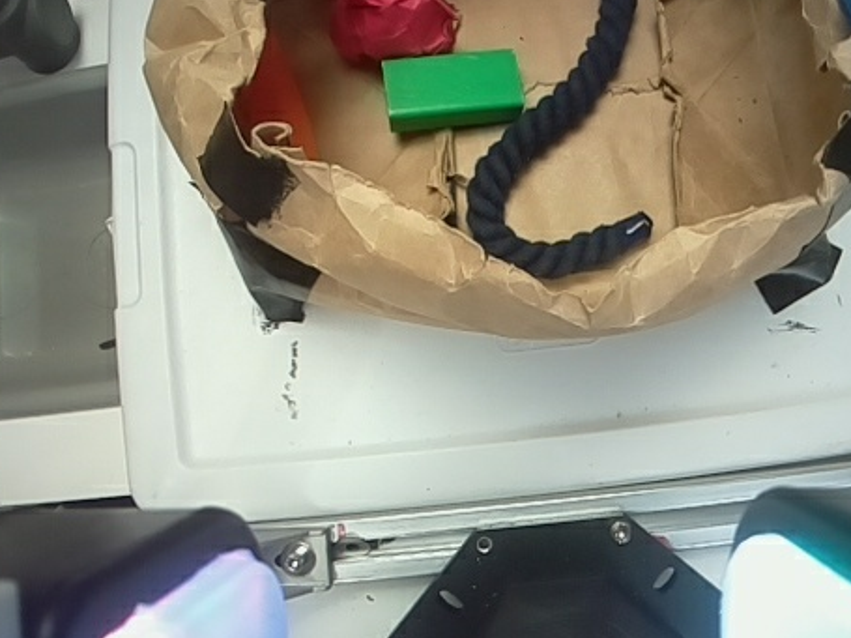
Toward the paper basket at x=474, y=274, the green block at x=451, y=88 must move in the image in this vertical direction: down.
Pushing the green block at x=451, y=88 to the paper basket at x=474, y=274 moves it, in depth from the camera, closer
